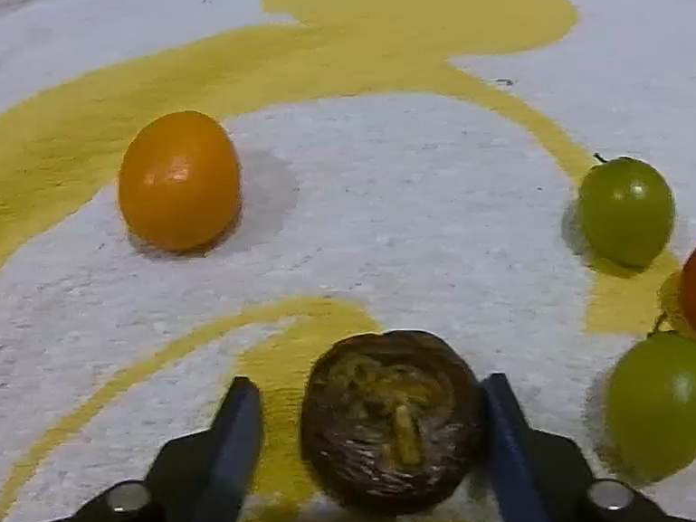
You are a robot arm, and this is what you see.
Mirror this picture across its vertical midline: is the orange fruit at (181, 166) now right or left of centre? right
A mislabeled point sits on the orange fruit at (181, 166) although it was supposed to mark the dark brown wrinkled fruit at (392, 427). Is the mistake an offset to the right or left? left
